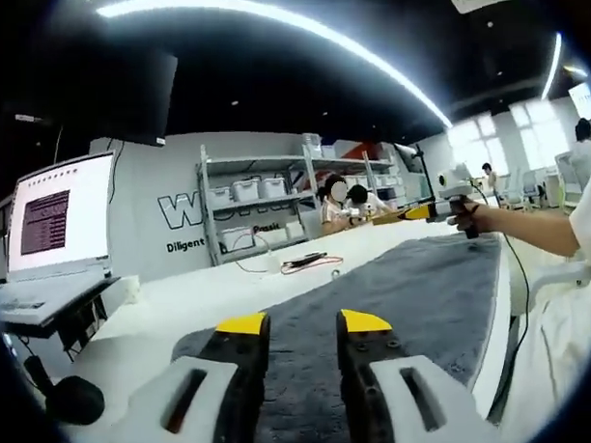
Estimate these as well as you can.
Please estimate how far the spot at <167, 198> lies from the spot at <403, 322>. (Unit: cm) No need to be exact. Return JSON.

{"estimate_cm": 255}

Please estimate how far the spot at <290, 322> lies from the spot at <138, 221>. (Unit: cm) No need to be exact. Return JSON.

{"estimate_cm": 238}

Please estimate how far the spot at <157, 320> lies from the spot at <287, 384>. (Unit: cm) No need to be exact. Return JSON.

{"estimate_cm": 36}

